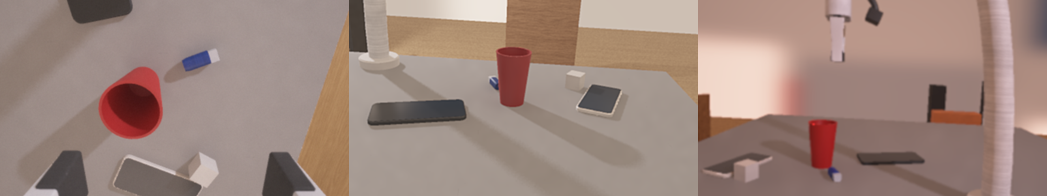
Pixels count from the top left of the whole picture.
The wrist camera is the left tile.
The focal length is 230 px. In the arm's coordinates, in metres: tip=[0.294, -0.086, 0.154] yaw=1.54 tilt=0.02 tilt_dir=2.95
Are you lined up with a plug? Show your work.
Plug: pixel (200, 59)
Where the gripper would land: (175, 60)
Error right in the picture ≈ 0.033 m
Error up in the picture ≈ 0.004 m
Picture right, in the arm's axes = (cos(yaw), sin(yaw)) = (cos(1.54), sin(1.54)) = (0.031, 1.000)
Picture up, in the arm's axes = (-sin(yaw), cos(yaw)) = (-1.000, 0.031)
Move = error right · picture right + error up · picture up = 0.033 · (0.031, 1.000) + 0.004 · (-1.000, 0.031) = (-0.003, 0.033) m
Target = tip + move = (0.294, -0.086) + (-0.003, 0.033) = (0.291, -0.053) m
Length of the move = √((-0.003)² + 0.033²) = 0.033 m
Lined up (within 0.02 m)? 0.033 ≥ 0.02, so no
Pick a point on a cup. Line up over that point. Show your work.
Cup: pixel (133, 105)
Where the gripper would land: (175, 60)
Error right in the picture ≈ -0.055 m
Error up in the picture ≈ -0.053 m
Picture right, in the arm's axes = (cos(yaw), sin(yaw)) = (cos(1.54), sin(1.54)) = (0.031, 1.000)
Picture up, in the arm's axes = (-sin(yaw), cos(yaw)) = (-1.000, 0.031)
Move = error right · picture right + error up · picture up = -0.055 · (0.031, 1.000) + (-0.053) · (-1.000, 0.031) = (0.051, -0.057) m
Target = tip + move = (0.294, -0.086) + (0.051, -0.057) = (0.345, -0.143) m
Length of the move = √(0.051² + (-0.057)²) = 0.076 m
Lined up before moving (within 0.02 m)? 0.076 ≥ 0.02, so no
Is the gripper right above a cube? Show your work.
Cube: pixel (203, 169)
Where the gripper would land: (175, 60)
Error right in the picture ≈ 0.043 m
Error up in the picture ≈ -0.158 m
Picture right, in the arm's axes = (cos(yaw), sin(yaw)) = (cos(1.54), sin(1.54)) = (0.031, 1.000)
Picture up, in the arm's axes = (-sin(yaw), cos(yaw)) = (-1.000, 0.031)
Move = error right · picture right + error up · picture up = 0.043 · (0.031, 1.000) + (-0.158) · (-1.000, 0.031) = (0.159, 0.038) m
Target = tip + move = (0.294, -0.086) + (0.159, 0.038) = (0.453, -0.048) m
Length of the move = √(0.159² + 0.038²) = 0.163 m
Lined up (within 0.02 m)? 0.163 ≥ 0.02, so no
